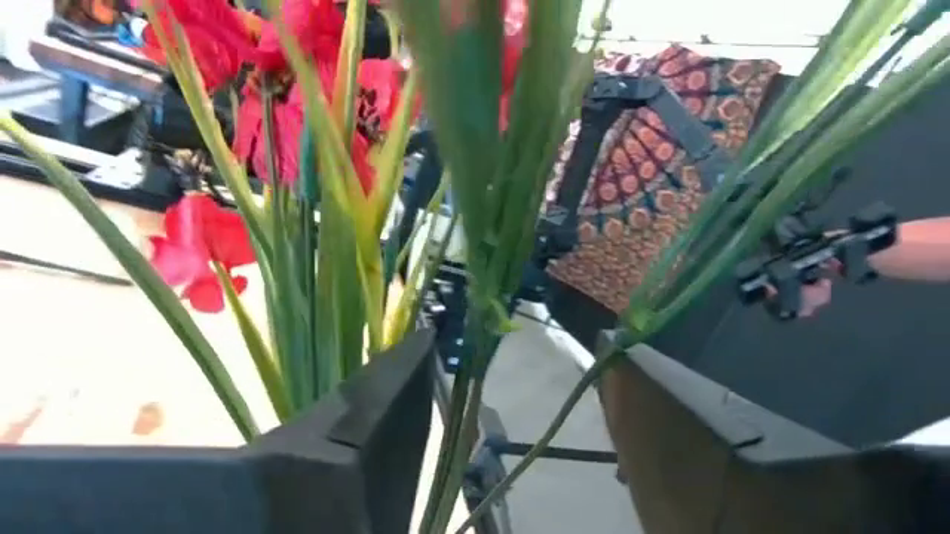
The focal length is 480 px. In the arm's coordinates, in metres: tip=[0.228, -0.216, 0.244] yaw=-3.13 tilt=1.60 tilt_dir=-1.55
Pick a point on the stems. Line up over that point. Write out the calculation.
Stems: at (475, 223)
Where the gripper would land: below the image
Gap right in the image ≈ -0.021 m
Gap up in the image ≈ -0.003 m
Image right, in the arm's axes = (cos(yaw), sin(yaw)) = (cos(-3.13), sin(-3.13)) = (-1.000, -0.012)
Image up, in the arm's axes = (-sin(yaw), cos(yaw)) = (0.012, -1.000)
Move = gap right · image right + gap up · image up = -0.021 · (-1.000, -0.012) + (-0.003) · (0.012, -1.000) = (0.021, 0.003) m
New position = tip + move = (0.228, -0.216) + (0.021, 0.003) = (0.249, -0.213) m
Length of the move = √(0.021² + 0.003²) = 0.021 m
Lined up already (within 0.02 m)? 0.021 ≥ 0.02, so no
